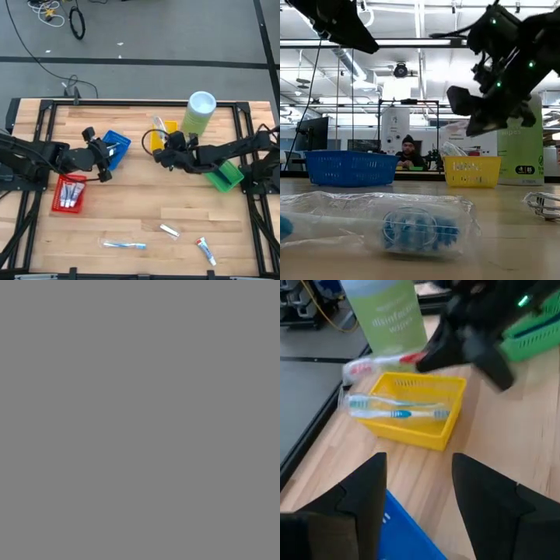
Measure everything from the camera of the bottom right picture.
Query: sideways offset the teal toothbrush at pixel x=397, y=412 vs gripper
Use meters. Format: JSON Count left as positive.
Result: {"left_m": 0.011}
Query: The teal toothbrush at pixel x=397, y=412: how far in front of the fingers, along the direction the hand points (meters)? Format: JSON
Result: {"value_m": 0.280}
